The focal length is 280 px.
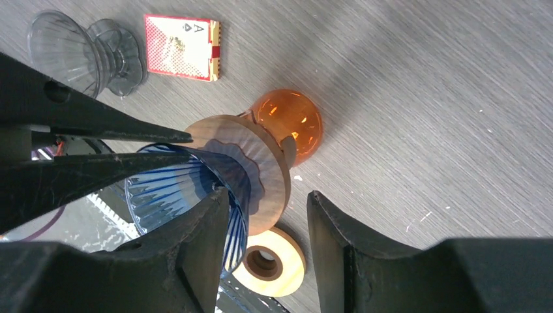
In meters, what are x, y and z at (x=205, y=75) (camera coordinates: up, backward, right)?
(0.098, -0.326, -0.078)

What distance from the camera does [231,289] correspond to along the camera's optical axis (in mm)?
476

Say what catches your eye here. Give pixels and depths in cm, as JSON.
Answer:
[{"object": "filter", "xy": [177, 177], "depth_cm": 19.6}, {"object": "wooden collar", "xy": [261, 169], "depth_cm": 19.7}]

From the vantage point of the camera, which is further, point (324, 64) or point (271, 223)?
point (324, 64)

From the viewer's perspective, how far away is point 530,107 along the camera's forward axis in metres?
0.25

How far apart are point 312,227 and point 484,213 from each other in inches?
10.79

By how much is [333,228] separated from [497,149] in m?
0.28

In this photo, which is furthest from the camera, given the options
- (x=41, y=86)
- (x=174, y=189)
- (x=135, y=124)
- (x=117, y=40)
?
(x=117, y=40)

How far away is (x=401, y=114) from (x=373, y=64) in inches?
2.32

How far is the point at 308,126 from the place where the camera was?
300 millimetres

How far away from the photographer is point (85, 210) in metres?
0.53

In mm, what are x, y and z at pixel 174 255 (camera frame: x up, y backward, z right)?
(-23, -67, -23)

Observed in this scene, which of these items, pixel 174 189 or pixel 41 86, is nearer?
pixel 41 86

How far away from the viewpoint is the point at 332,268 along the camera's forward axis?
0.281 feet

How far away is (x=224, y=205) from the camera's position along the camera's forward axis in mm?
134

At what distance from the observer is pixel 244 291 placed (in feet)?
1.53

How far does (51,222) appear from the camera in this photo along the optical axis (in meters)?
0.57

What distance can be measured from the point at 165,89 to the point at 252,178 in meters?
0.24
